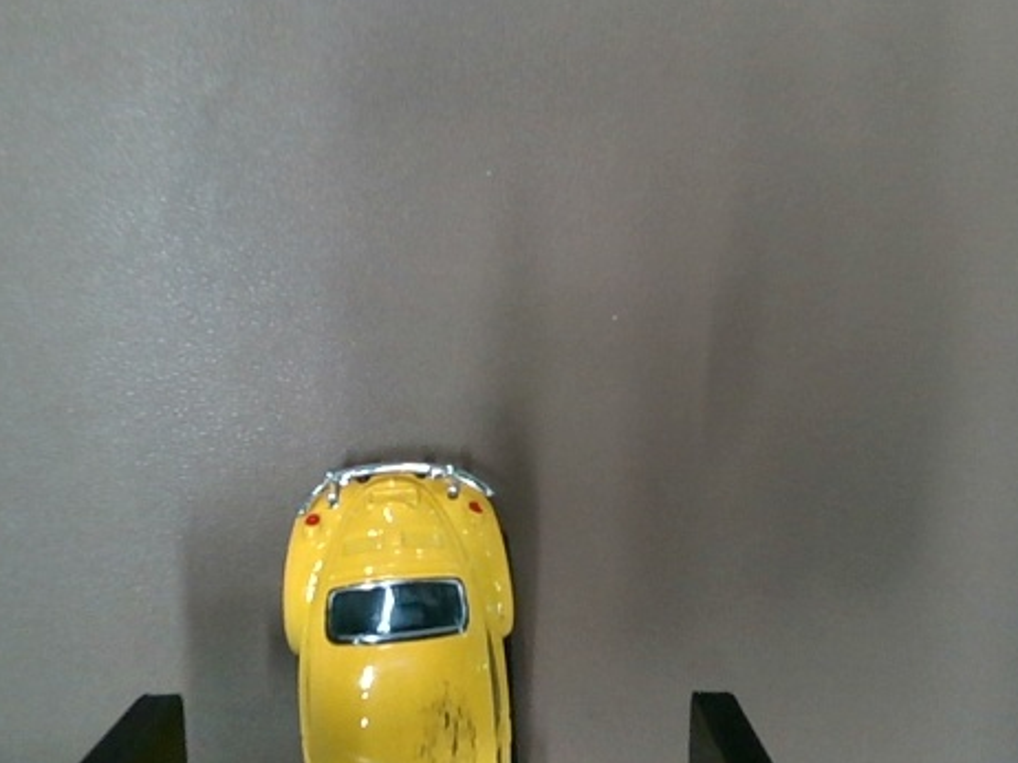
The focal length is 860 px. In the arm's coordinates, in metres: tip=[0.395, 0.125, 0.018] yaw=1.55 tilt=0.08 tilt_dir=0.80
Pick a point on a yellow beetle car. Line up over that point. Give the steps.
Yellow beetle car: at (395, 587)
Where the gripper would land: (440, 709)
Offset right in the picture ≈ -0.008 m
Offset up in the picture ≈ 0.027 m
Picture right, in the arm's axes = (cos(yaw), sin(yaw)) = (cos(1.55), sin(1.55)) = (0.021, 1.000)
Picture up, in the arm's axes = (-sin(yaw), cos(yaw)) = (-1.000, 0.021)
Move = offset right × picture right + offset up × picture up = -0.008 × (0.021, 1.000) + 0.027 × (-1.000, 0.021) = (-0.027, -0.007) m
Goal = tip + move = (0.395, 0.125) + (-0.027, -0.007) = (0.368, 0.118) m
Length of the move = √((-0.027)² + (-0.007)²) = 0.028 m
Already lined up (within 0.02 m)? 0.028 ≥ 0.02, so no
